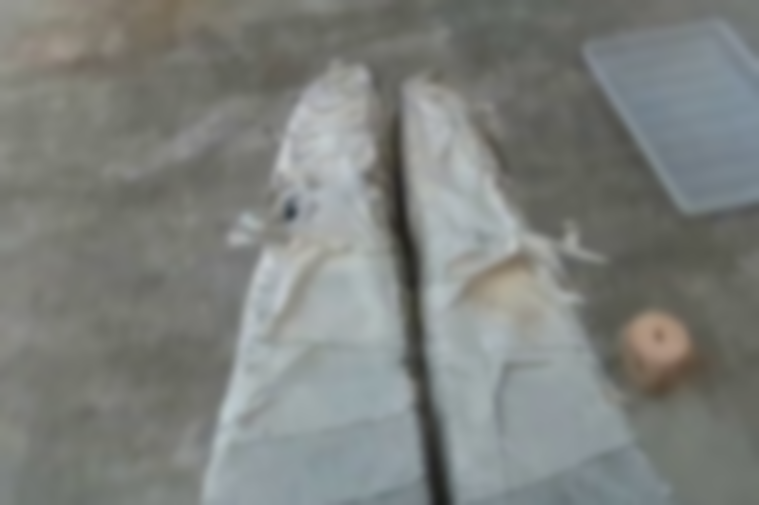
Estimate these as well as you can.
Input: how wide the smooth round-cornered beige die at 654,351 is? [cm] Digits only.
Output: 6.8
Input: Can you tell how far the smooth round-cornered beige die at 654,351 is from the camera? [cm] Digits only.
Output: 76.4
